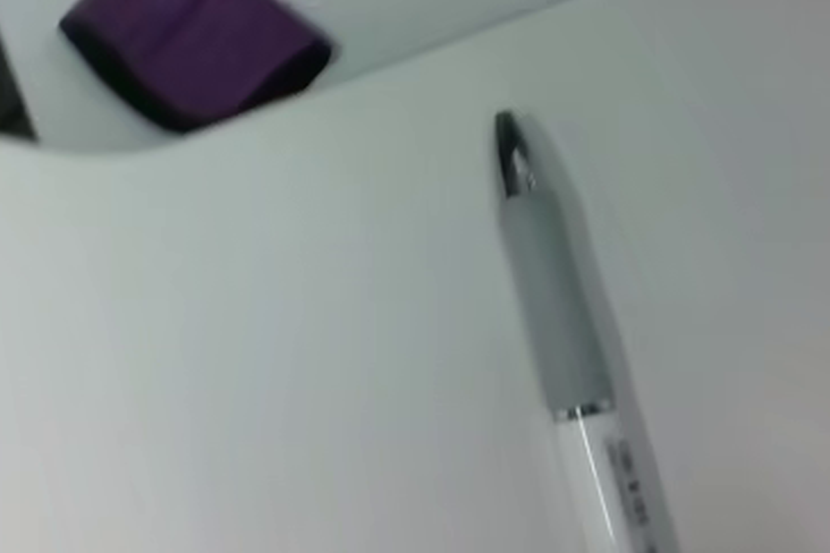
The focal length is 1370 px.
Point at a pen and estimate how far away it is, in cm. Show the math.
Position in the image: (608, 497)
Endpoints: (546, 394), (609, 377)
Span in pixels = sqrt((609 - 546)^2 + (394 - 377)^2) = 65 px
Actual span ≈ 1.1 cm
Depth = focal length * actual span / span in pixels = 1370 * 1.1 / 65 = 23.2 cm
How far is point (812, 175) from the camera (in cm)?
25.5
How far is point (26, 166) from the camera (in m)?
0.253
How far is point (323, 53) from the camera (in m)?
0.756
